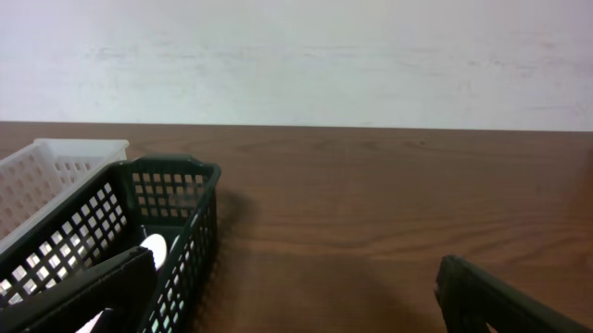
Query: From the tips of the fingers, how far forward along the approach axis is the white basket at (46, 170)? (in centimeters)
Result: 25.0 cm
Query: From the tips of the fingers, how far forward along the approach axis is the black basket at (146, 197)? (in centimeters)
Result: 21.7 cm
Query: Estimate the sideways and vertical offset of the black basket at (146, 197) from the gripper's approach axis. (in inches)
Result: Left 6.5 in, then down 4.0 in
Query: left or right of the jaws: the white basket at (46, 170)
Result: Left
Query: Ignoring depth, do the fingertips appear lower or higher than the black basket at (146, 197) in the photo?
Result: Lower
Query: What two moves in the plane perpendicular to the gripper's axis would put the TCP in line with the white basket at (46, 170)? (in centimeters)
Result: Left 30.0 cm, then down 8.4 cm
